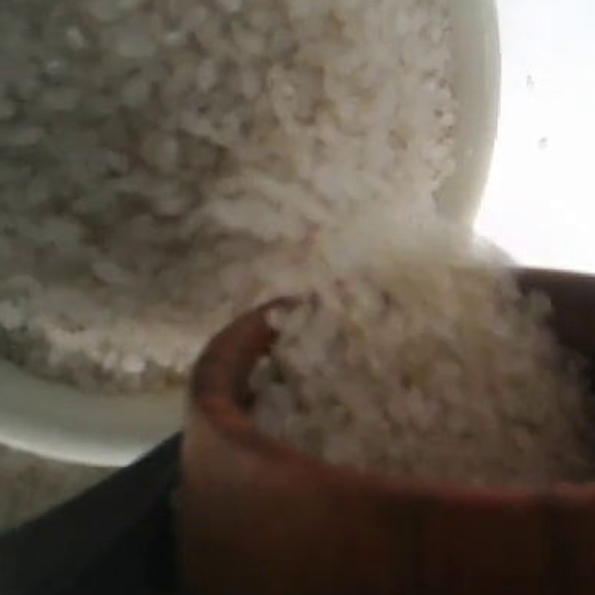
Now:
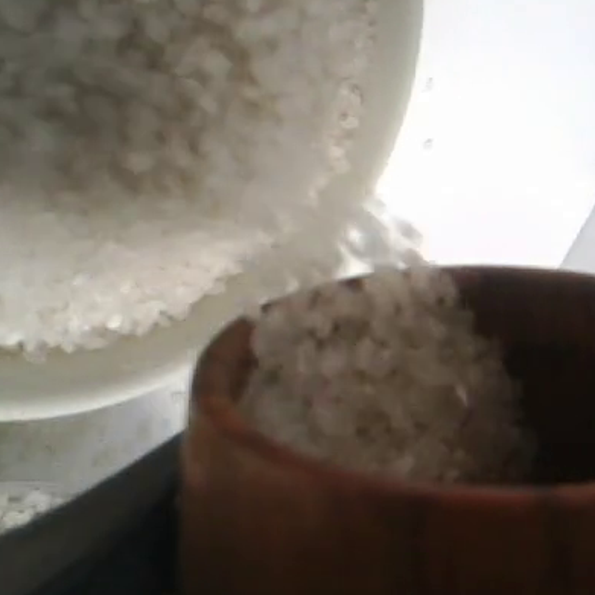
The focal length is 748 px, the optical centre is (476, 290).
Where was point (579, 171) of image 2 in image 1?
out of view
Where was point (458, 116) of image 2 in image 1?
[568, 108]
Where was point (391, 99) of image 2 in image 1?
[482, 86]
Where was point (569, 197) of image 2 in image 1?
out of view
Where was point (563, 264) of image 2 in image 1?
out of view
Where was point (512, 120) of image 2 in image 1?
out of view
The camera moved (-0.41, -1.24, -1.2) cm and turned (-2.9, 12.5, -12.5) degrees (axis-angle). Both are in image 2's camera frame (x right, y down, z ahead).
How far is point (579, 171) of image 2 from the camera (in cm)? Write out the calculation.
In image 1: out of view, so can't triangulate
Depth ≈ 41.4 cm
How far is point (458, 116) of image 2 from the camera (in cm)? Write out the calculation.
In image 1: (568, 108)
Lens distortion: small
Without the rotation = (568, 108) rotated by (2.9, -12.5, 12.5) degrees = (447, 76)
Shift in y = 76 − 116 = -40 px
Pixels from centre = 76 − 290 = -214 px
Depth = (focal length × move down − pixels from centre × move ahead) / shift = (748 × (-1.24) − (-214) × (-1.2)) / (-40) = (-927.52 − 256.8) / (-40) = -1184.32 / (-40) = 29.6 cm
